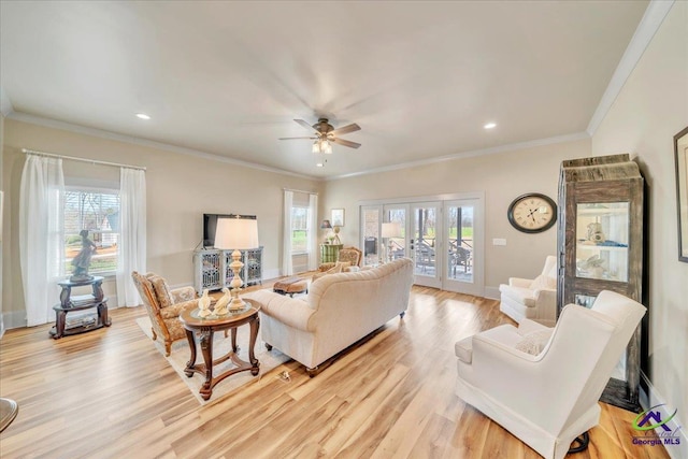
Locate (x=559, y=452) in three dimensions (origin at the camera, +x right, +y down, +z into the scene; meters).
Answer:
(1.28, 1.32, 1.46)

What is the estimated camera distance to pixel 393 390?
7.04 feet

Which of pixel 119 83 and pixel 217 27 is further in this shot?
pixel 119 83

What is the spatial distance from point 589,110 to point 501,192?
173 centimetres

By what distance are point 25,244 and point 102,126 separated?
194 centimetres

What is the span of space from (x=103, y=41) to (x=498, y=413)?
4.18 metres

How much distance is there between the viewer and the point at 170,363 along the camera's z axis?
99.1 inches

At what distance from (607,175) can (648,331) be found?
1.27 metres

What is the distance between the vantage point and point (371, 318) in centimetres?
294

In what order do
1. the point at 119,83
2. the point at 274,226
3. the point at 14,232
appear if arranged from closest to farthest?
1. the point at 119,83
2. the point at 14,232
3. the point at 274,226

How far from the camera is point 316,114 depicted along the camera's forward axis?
330 centimetres

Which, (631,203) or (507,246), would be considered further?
(507,246)

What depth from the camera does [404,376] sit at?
2.34m

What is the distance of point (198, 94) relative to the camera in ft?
9.29

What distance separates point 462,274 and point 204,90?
5.33 m

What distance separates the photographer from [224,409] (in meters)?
1.91

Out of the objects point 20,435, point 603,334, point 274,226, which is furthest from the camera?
point 274,226

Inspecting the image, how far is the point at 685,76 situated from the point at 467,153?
3.54 meters

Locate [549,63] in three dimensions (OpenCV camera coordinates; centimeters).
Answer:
(190, -153, 227)

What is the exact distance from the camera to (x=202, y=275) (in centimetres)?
491

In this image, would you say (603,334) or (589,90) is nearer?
(603,334)

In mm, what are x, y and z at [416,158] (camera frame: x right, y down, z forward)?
(1605, -1569, 5441)

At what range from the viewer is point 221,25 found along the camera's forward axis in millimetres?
1862
